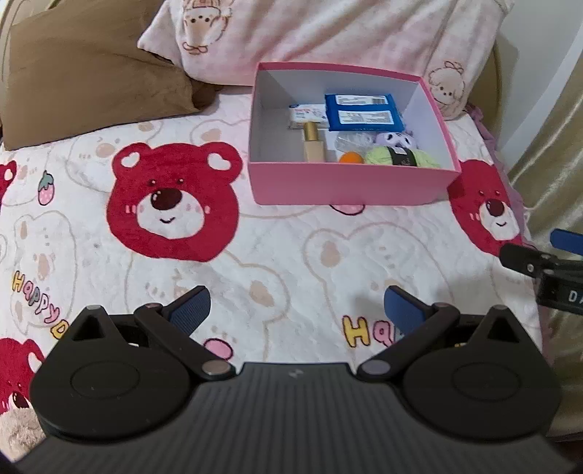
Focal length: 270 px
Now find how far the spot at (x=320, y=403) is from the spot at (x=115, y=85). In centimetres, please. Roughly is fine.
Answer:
Approximately 54 centimetres
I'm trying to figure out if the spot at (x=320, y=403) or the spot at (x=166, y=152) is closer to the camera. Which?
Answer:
The spot at (x=320, y=403)
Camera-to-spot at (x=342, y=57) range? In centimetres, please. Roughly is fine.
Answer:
Approximately 40 centimetres
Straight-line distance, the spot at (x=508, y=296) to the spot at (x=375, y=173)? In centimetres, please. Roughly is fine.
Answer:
Approximately 31 centimetres
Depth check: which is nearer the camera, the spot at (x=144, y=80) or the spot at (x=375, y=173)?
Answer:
The spot at (x=375, y=173)
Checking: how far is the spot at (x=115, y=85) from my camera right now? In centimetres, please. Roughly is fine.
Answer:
Approximately 36 centimetres
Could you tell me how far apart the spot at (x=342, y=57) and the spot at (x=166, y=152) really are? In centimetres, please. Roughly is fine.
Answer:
Approximately 35 centimetres
